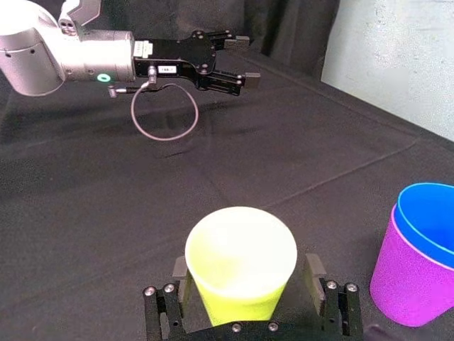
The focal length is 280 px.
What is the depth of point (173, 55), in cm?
32.8
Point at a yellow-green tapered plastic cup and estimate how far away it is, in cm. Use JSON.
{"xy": [240, 252], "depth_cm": 19.2}
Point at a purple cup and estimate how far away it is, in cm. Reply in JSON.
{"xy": [412, 285], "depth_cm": 17.3}
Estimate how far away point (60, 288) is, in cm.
22.9
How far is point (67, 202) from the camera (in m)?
0.310
